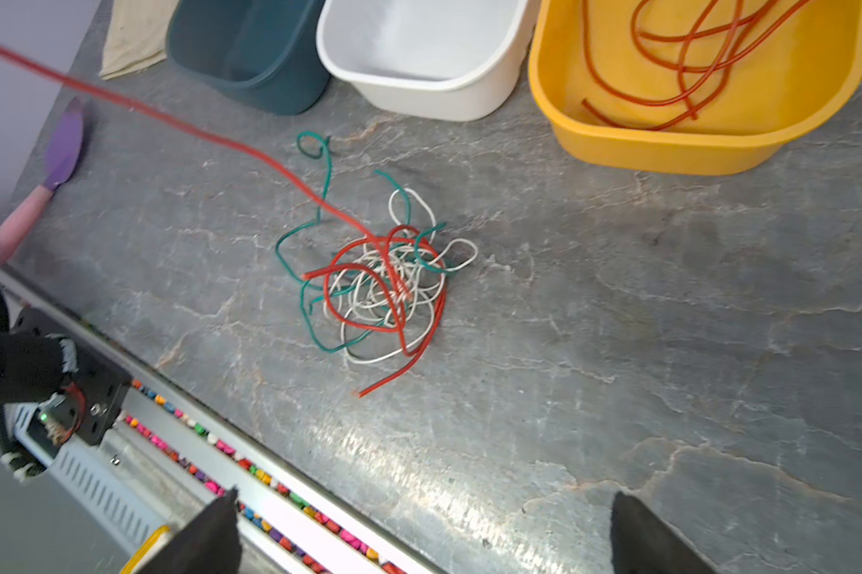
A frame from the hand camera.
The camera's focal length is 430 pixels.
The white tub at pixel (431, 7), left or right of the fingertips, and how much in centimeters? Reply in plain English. Measured sideways from the fingers, the position of the white tub is 1.2 cm to the right.
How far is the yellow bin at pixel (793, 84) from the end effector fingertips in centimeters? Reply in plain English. The Euclidean distance from the gripper fingertips to the yellow bin at pixel (793, 84) is 32.6 cm.
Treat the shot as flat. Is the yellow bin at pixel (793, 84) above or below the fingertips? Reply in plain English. The yellow bin at pixel (793, 84) appears above the fingertips in the shot.
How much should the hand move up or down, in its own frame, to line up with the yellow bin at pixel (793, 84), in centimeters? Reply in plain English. The TCP, moving up or down in the gripper's own frame to center on the yellow bin at pixel (793, 84), needs to go 6.6 cm up.
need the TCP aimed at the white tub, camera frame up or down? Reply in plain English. In this camera frame, the fingers aim at the white tub once they move up.
